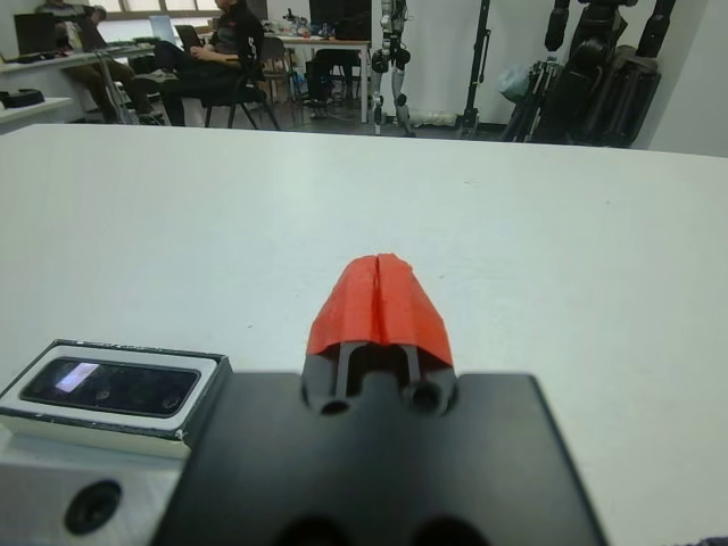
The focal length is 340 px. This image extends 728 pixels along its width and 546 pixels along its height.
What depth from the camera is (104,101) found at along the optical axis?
2.82 m

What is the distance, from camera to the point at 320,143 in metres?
0.57

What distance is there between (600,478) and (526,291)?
0.14m

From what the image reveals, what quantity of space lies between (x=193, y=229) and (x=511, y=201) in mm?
344

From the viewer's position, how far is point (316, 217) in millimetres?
357

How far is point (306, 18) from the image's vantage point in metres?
3.29

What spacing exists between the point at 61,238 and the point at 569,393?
0.44 m

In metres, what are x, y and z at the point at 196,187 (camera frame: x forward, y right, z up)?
(0.418, -0.220, 0.132)

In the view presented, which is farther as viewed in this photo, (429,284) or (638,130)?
(638,130)

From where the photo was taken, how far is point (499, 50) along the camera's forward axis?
112.25 inches

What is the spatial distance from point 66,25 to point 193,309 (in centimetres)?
366.3

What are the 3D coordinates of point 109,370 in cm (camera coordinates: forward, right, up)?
(17.6, -13.8, -4.0)

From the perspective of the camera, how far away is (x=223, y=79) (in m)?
2.48

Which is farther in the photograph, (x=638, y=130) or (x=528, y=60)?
(x=528, y=60)

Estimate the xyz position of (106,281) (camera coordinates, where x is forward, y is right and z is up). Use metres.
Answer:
(0.266, -0.212, 0.010)

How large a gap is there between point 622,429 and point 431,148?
497mm

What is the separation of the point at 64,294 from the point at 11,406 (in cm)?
12.8

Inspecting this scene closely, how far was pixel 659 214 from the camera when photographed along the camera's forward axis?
1.229 feet

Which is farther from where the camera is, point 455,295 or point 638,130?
point 638,130

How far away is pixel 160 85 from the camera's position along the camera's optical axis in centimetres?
237.0

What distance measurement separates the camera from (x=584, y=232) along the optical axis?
337mm

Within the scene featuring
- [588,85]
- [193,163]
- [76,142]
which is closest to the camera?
[193,163]

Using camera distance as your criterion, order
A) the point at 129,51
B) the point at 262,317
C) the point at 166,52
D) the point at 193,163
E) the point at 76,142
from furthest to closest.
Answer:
1. the point at 129,51
2. the point at 166,52
3. the point at 76,142
4. the point at 193,163
5. the point at 262,317
